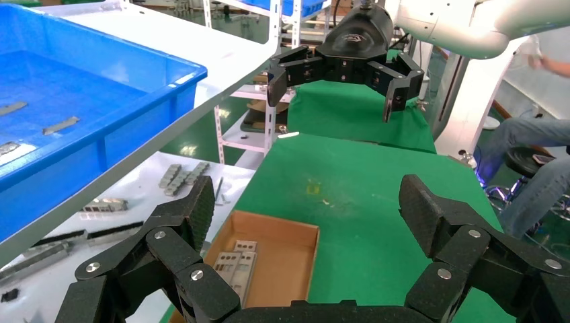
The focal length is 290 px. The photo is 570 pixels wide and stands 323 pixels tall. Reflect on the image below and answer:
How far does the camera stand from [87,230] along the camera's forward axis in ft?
2.418

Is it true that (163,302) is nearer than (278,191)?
Yes

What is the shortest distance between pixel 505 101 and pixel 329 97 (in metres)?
2.970

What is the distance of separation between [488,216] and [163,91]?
0.738 m

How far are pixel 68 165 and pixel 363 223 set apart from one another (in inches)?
21.73

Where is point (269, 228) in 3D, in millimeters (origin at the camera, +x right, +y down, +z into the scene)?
(-33, 127, 590)

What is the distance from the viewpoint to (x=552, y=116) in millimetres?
2528

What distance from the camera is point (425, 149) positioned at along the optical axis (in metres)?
1.298

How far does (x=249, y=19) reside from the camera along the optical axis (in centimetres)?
504.2

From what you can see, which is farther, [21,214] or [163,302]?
[163,302]

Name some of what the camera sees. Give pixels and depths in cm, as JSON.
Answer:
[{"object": "box", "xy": [296, 236], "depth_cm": 58.2}]

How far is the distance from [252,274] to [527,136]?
2.058 metres

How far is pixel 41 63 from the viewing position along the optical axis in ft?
1.504

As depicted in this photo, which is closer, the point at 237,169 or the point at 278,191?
the point at 278,191

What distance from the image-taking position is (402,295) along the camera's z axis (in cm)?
50.9

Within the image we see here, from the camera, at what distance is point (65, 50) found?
1.502 feet

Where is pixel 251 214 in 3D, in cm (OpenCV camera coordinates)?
(-6.9, 9.9, 58.8)

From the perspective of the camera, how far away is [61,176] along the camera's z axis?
0.255 m
